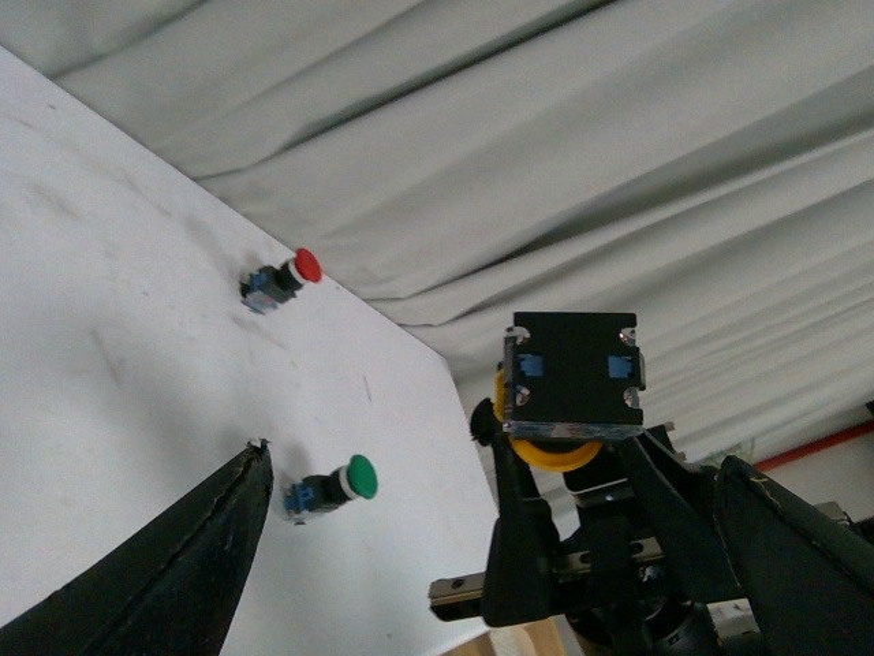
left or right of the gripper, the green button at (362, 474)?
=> Left
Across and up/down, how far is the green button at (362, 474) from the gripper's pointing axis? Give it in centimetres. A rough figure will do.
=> 7 centimeters to the left, 25 centimeters down
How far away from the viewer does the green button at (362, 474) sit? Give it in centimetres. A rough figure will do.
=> 45 centimeters
